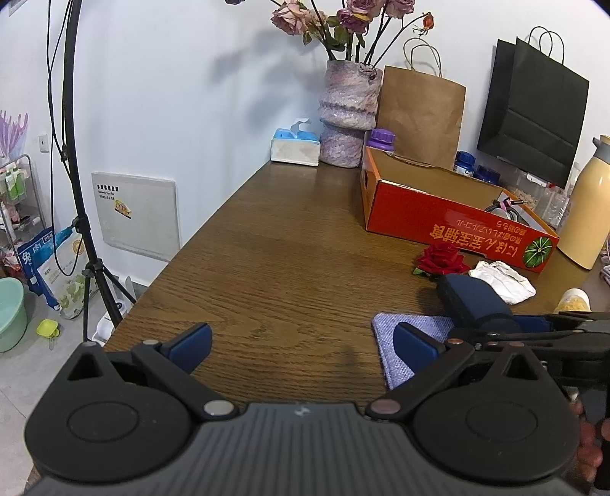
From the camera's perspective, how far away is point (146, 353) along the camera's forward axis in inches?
3.21

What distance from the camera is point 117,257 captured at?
3.458 ft

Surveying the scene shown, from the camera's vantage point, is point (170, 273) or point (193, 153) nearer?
point (170, 273)

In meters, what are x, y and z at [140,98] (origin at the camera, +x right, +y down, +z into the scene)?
(-0.505, -0.483, 0.679)

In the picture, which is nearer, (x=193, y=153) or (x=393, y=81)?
(x=393, y=81)

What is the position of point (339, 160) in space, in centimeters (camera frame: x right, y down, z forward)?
(7.9, -20.6, 60.1)

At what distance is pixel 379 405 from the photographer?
0.060 meters

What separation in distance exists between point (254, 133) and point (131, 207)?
550 millimetres

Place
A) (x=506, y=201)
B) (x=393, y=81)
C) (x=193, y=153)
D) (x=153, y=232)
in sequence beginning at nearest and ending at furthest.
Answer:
(x=506, y=201)
(x=393, y=81)
(x=193, y=153)
(x=153, y=232)

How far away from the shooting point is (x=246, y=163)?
29.90 inches

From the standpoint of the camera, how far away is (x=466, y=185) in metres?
0.508

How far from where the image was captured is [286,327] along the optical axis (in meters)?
0.215

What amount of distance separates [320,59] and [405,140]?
28.9 cm

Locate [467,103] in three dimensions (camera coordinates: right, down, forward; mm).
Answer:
(417, -384, 560)

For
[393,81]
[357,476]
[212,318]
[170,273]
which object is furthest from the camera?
[393,81]

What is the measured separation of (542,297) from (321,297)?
32.7 centimetres

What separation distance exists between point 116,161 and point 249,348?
95.8cm

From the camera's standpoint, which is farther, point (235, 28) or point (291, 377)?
point (235, 28)

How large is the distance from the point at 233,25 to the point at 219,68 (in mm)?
129

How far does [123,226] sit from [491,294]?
1144 mm

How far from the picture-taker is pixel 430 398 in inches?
2.33

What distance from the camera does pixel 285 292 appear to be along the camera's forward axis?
0.250 meters

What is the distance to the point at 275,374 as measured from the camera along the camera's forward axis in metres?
0.179
